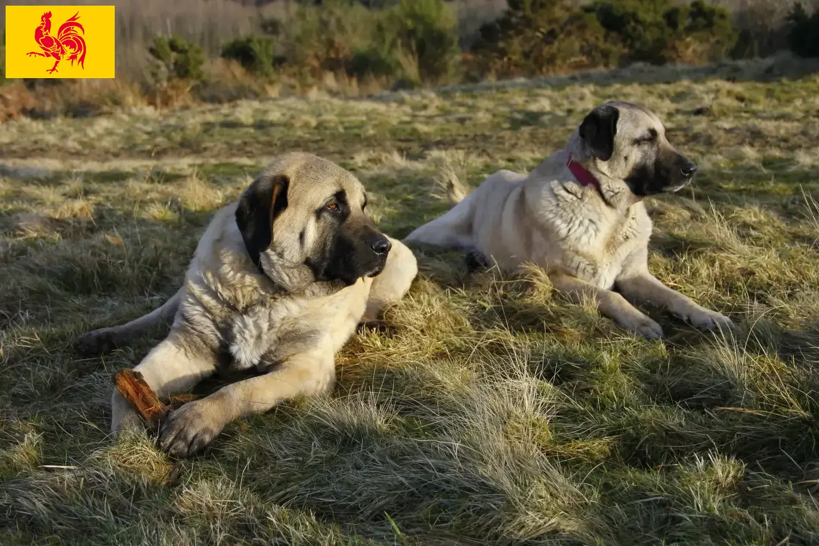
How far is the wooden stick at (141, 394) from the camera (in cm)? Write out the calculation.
Endpoints: (117, 371), (161, 423)
True size ≈ 27.4 cm
Size in pixels = √((161 - 117)² + (423 - 371)²) = 68 px
Focal length ≈ 630 px
Distance from the camera = focal length × true size / size in pixels = 630 × 27.4 / 68 = 253.9 cm
